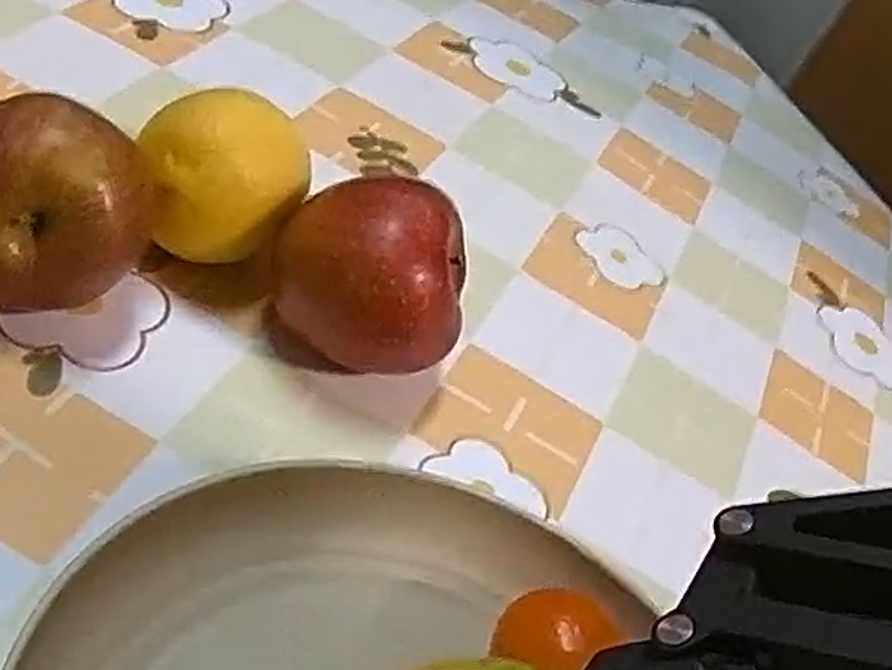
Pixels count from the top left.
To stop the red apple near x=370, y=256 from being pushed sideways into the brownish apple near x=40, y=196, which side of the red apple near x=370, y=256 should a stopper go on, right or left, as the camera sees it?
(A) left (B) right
A
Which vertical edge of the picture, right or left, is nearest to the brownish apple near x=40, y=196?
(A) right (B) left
B
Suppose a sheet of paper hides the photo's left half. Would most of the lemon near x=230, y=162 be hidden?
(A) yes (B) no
A
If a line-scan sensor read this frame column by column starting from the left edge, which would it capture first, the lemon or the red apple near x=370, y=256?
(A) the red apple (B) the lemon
B
